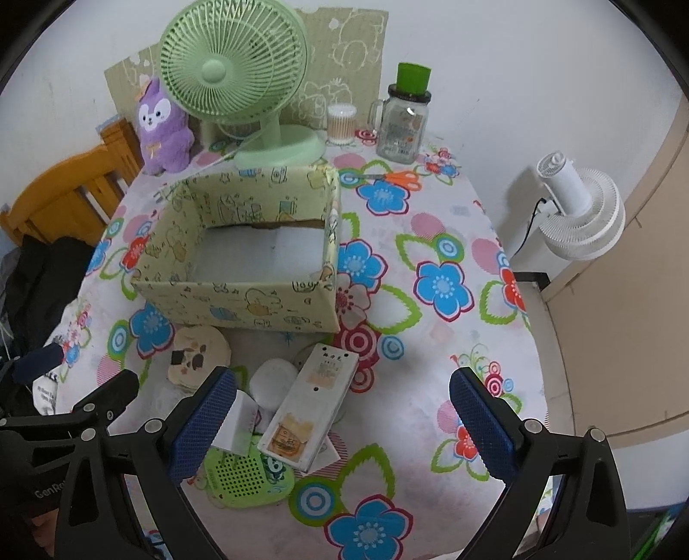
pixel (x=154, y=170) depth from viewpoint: 42 centimeters
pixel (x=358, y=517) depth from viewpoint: 19 centimeters
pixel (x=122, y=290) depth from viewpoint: 30 centimeters
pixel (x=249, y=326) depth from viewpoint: 26 centimeters
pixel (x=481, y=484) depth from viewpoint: 20 centimeters
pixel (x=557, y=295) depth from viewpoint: 105 centimeters
